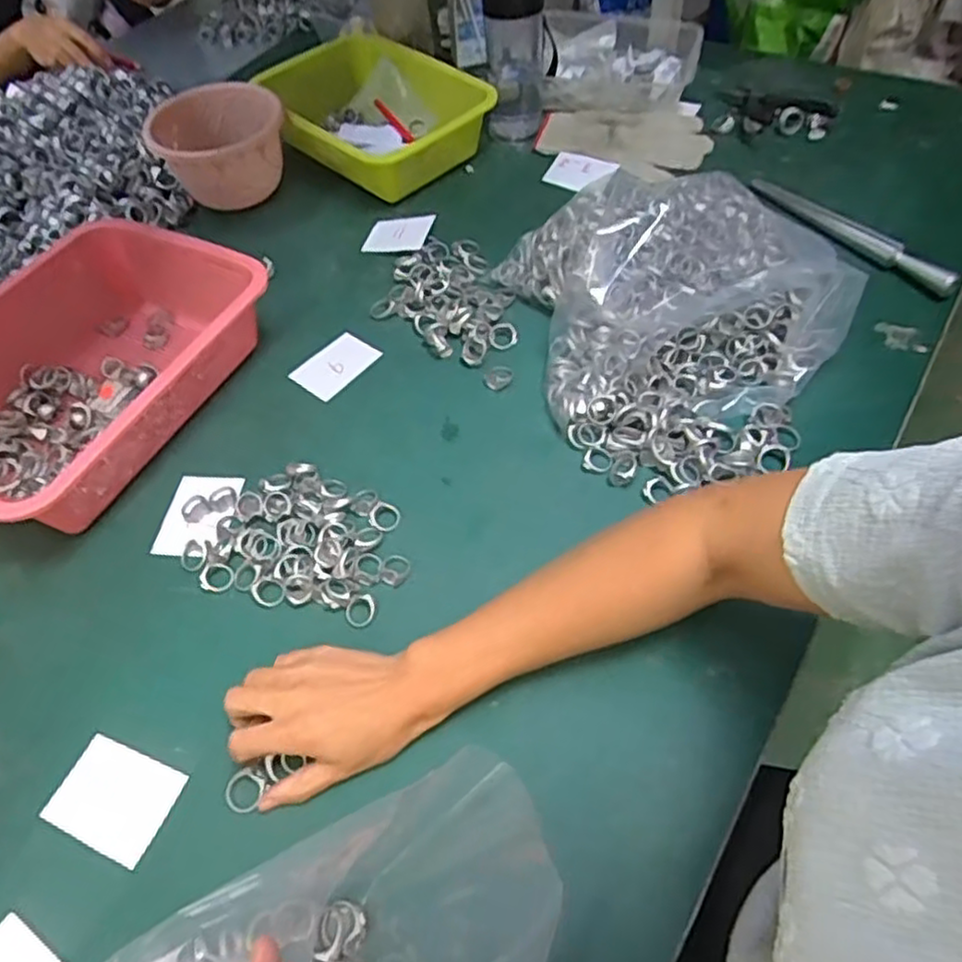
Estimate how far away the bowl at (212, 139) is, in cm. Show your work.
Endpoints: (146, 146), (282, 146)
Real size ~ 15.5 cm
Apparent size = 282 - 146 = 136 px
Focal length ~ 710 px
Distance = focal length * real size / apparent size = 710 * 15.5 / 136 = 80.9 cm
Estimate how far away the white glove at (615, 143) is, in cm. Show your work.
Endpoints: (535, 149), (712, 140)
Real size ~ 21.2 cm
Apparent size = sqrt((712 - 535)**2 + (149 - 140)**2) = 177 px
Distance = focal length * real size / apparent size = 710 * 21.2 / 177 = 85.0 cm
